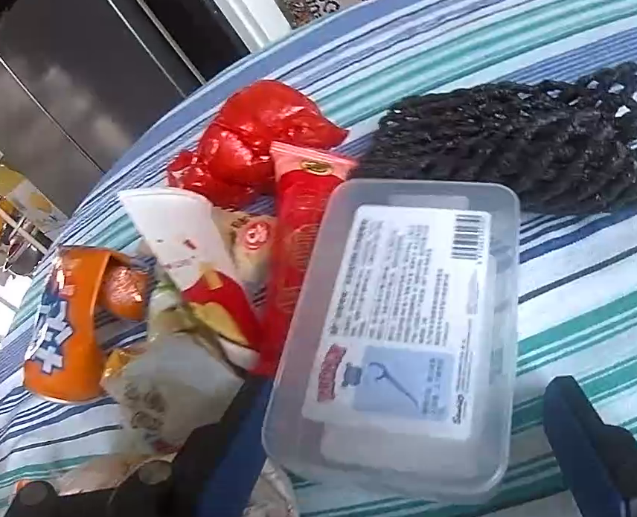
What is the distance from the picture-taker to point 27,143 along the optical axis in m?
0.955

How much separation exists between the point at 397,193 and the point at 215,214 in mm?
93

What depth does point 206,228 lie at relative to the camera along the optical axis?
17.8 cm

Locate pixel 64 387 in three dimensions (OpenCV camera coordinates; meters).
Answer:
(-0.124, 0.059, 0.188)

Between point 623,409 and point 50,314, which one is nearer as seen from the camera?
point 623,409

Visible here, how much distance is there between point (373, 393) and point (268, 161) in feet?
0.456

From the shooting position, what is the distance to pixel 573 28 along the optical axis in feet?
0.652

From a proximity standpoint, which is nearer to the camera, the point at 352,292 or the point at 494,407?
the point at 494,407

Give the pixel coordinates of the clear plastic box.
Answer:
(403, 338)

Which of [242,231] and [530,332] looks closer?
[530,332]

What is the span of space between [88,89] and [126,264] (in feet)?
2.314

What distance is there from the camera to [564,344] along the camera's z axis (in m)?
0.117

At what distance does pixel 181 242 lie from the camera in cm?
15.8

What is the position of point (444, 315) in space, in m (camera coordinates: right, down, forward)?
(0.031, 0.014, 0.108)

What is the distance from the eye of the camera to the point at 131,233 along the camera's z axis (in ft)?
1.031

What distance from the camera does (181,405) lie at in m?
0.130

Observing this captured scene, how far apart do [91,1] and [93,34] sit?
0.066 meters

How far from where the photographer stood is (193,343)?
13.9 centimetres
